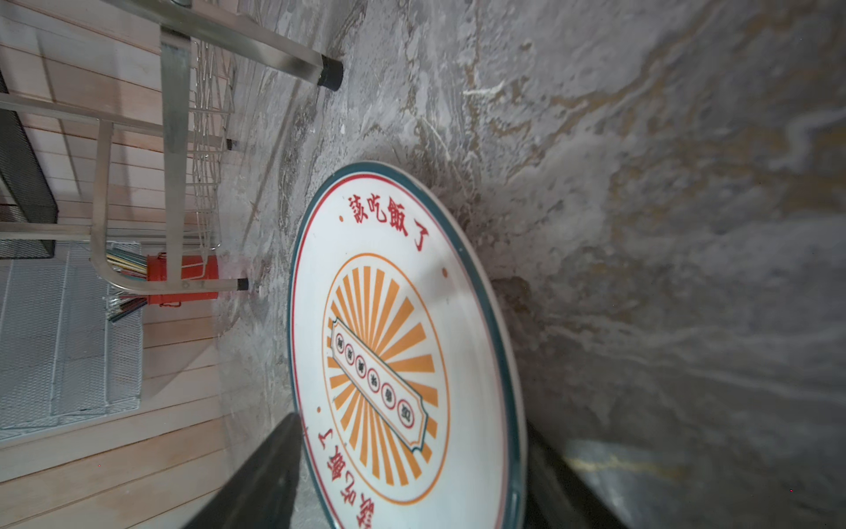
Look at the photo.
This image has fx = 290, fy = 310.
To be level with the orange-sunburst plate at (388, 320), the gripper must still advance 4.6 cm.
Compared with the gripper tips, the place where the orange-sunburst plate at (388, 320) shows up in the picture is higher.
